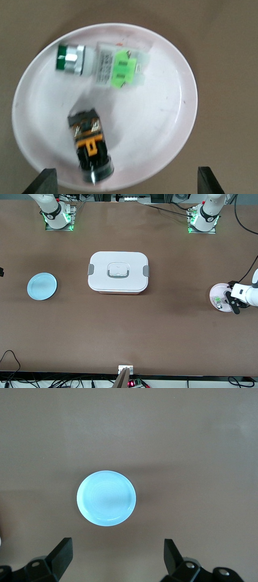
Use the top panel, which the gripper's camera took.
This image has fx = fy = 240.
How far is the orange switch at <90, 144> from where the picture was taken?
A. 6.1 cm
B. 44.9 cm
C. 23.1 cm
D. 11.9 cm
C. 23.1 cm
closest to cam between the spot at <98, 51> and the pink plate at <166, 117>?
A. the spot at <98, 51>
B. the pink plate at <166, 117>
A. the spot at <98, 51>
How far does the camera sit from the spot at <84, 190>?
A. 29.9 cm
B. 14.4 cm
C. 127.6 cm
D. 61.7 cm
A. 29.9 cm
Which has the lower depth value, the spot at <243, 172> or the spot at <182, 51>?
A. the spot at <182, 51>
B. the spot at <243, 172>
A. the spot at <182, 51>
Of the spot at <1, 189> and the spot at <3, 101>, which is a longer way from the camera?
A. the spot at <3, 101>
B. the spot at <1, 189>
B. the spot at <1, 189>
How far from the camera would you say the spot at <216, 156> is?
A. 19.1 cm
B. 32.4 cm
B. 32.4 cm
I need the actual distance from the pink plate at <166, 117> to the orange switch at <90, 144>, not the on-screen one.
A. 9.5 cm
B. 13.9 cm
A. 9.5 cm
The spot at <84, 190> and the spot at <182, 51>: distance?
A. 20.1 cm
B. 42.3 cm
A. 20.1 cm
